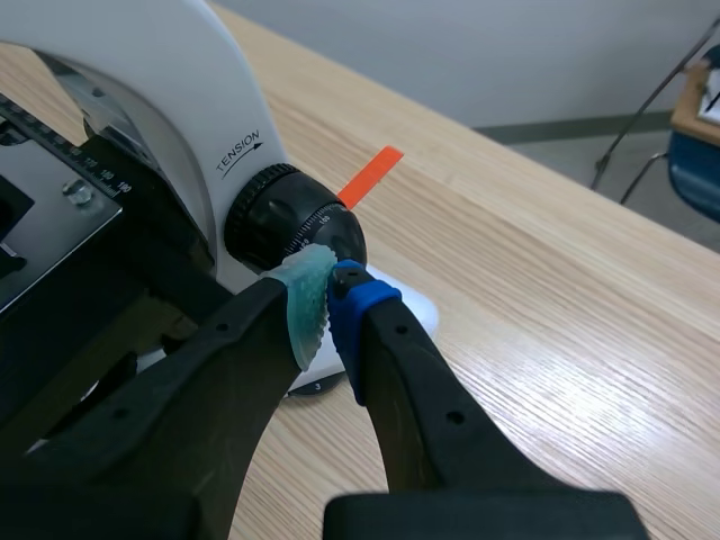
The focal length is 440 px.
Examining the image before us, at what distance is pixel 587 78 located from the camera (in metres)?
1.169

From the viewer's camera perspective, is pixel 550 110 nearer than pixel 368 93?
No

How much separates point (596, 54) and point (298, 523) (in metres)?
1.269

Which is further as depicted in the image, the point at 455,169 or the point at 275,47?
the point at 275,47

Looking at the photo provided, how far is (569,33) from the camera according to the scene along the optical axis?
1078 millimetres

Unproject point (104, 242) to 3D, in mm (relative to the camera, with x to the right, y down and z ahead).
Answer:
(-90, -9, 150)

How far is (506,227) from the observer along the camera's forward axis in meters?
0.376

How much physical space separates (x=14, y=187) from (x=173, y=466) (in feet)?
0.474

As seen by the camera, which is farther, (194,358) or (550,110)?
(550,110)

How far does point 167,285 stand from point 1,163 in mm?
88

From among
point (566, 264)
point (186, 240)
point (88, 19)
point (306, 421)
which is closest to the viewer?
point (88, 19)

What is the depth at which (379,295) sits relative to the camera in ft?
0.335

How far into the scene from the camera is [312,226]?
191 millimetres

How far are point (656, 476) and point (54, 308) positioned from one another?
341 millimetres

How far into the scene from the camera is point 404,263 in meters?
0.358

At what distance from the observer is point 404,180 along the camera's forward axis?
1.314ft

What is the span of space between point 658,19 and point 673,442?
1107 mm

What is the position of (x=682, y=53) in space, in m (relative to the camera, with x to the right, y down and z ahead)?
(0.759, -0.517, 1.046)

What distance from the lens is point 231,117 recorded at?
0.580ft

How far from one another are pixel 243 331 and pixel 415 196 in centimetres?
32.0

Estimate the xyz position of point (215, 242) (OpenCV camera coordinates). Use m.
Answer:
(-0.070, -0.012, 0.203)

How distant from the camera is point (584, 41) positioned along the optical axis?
1.092m

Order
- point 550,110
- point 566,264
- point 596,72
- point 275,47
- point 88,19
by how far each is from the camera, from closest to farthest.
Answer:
point 88,19
point 566,264
point 275,47
point 596,72
point 550,110
